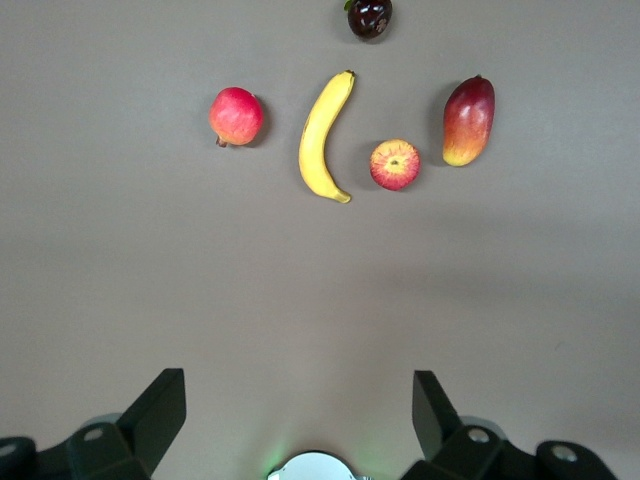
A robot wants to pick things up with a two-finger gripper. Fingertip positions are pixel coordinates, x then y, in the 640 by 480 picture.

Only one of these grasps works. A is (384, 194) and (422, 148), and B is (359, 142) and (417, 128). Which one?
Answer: A

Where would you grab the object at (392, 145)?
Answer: [[386, 195], [398, 133]]

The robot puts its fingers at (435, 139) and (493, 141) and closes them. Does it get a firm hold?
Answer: Yes

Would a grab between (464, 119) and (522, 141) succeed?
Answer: No

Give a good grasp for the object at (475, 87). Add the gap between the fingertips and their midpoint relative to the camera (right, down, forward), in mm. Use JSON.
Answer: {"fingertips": [[436, 122], [496, 122]], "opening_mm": 84, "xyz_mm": [205, -174, 553]}

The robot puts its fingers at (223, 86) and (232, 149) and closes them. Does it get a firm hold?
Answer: Yes

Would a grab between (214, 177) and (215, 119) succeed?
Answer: No

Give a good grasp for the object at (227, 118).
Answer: [[230, 147], [247, 86]]

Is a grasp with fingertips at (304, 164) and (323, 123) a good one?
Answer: No

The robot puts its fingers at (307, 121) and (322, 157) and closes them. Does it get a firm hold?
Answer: No

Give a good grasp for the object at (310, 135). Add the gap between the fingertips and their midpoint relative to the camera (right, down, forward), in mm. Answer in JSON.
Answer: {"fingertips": [[296, 139], [334, 139]], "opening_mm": 59, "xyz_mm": [-12, -161, 594]}

